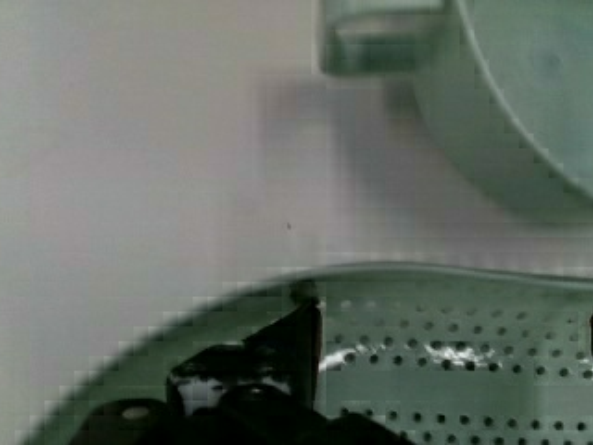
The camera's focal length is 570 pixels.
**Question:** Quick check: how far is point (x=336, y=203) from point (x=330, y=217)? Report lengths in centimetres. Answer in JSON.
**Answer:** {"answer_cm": 0.6}

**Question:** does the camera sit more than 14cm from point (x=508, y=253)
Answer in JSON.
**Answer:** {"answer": true}

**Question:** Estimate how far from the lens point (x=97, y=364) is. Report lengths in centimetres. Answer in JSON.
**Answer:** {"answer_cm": 20.4}

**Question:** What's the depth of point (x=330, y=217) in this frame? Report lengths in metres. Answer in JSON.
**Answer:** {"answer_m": 0.202}

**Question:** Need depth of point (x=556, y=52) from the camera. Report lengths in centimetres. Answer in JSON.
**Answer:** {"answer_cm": 21.3}

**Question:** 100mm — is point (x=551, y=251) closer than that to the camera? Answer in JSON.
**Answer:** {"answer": false}

